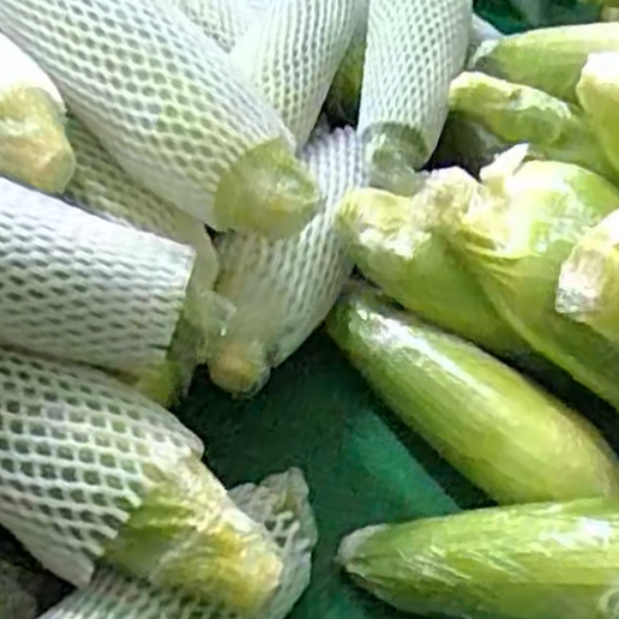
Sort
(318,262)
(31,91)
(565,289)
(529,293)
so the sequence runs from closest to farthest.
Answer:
1. (565,289)
2. (31,91)
3. (529,293)
4. (318,262)

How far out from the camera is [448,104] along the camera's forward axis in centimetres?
61.2

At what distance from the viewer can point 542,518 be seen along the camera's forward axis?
1.476 feet

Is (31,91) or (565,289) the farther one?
(31,91)

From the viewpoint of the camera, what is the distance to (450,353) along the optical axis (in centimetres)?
53.4

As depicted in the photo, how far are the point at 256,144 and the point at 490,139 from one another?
0.741ft

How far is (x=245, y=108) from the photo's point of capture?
45.6 centimetres

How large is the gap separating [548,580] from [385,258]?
20.0 cm

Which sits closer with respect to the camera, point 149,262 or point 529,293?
point 149,262

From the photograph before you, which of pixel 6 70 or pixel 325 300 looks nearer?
pixel 6 70

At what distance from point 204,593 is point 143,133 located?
21.2 cm

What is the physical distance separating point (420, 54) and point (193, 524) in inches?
14.16

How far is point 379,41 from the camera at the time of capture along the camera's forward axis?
65.6 cm

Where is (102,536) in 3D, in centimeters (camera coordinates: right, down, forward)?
(-8.6, 9.5, 40.6)

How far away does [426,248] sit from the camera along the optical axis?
53.0 cm

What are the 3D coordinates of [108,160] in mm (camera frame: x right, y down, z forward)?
(-100, -75, 474)

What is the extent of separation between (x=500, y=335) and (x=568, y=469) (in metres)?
0.084

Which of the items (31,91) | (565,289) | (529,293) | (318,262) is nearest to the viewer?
(565,289)

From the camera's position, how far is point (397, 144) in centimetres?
60.0

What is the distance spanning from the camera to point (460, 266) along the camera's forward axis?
0.520m

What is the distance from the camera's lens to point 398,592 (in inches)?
18.56

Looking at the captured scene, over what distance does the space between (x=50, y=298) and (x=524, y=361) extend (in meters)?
0.260

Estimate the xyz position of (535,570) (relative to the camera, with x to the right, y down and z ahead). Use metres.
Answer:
(0.104, 0.119, 0.434)
